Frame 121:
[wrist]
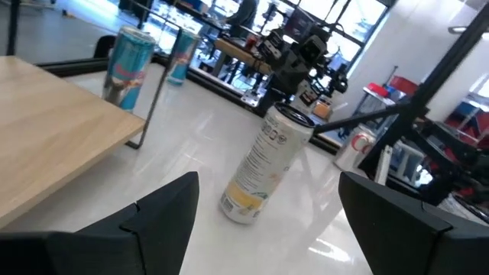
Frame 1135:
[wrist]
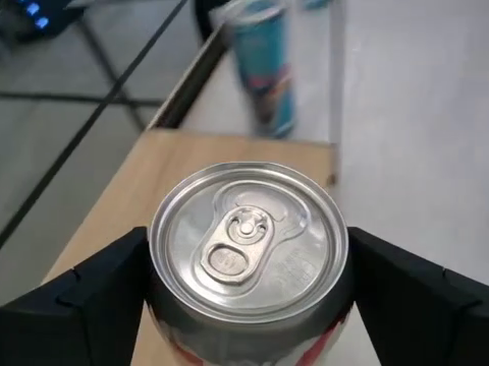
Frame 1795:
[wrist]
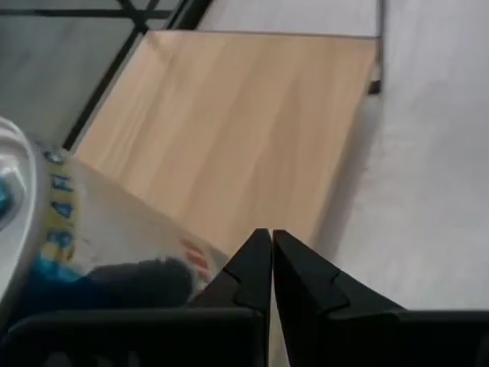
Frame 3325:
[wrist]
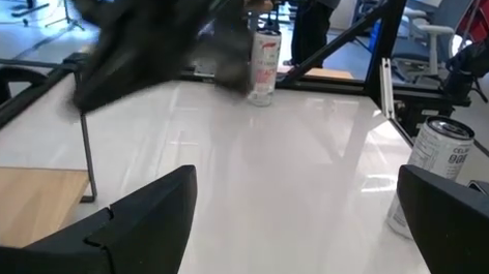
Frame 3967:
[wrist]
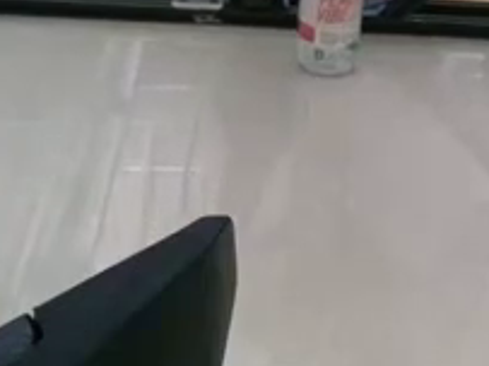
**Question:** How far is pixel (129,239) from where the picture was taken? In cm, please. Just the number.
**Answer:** 52.8

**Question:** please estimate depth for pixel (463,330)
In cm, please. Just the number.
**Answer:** 46.0

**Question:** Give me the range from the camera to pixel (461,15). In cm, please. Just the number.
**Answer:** 87.9

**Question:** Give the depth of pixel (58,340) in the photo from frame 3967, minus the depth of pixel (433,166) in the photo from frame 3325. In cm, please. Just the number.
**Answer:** -29.2

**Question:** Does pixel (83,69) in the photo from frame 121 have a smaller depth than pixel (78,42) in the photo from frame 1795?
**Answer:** Yes.

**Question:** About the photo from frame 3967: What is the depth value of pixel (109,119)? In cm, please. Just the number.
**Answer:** 65.5

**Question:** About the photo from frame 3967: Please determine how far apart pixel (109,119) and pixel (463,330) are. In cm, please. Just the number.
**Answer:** 33.6

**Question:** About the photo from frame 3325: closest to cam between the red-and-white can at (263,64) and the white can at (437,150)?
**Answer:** white can

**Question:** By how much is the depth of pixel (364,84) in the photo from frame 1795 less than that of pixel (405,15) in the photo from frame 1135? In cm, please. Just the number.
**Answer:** 26.1

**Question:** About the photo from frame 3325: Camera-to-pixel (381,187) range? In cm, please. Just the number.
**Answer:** 54.4

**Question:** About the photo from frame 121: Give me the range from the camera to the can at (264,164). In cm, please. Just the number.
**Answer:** 28.4

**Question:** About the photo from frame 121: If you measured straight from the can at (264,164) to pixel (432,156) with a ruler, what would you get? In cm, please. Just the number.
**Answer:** 88.3

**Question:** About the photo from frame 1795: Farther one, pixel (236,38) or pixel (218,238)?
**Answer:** pixel (236,38)

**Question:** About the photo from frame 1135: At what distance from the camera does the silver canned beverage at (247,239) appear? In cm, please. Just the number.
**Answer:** 9.0

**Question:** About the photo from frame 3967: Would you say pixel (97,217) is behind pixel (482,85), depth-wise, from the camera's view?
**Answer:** No.

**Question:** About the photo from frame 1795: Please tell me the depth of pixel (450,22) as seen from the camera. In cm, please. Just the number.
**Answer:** 24.2

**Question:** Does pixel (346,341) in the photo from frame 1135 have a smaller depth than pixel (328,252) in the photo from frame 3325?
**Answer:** Yes.

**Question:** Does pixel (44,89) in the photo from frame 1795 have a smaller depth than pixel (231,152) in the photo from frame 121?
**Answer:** No.

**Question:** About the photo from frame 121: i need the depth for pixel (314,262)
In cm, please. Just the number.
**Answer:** 33.2

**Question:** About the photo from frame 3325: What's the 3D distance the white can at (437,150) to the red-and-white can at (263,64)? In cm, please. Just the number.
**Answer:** 42.1

